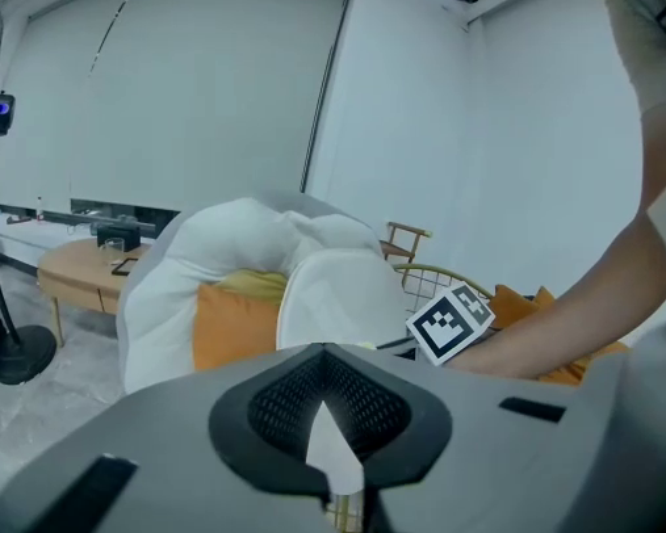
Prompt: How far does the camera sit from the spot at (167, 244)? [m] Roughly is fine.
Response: 0.40 metres

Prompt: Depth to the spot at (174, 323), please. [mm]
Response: 385 millimetres

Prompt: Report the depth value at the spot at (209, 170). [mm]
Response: 986 millimetres

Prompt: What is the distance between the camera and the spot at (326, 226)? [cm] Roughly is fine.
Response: 50 centimetres

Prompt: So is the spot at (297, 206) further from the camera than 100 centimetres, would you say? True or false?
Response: false

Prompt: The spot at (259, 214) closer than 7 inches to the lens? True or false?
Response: false

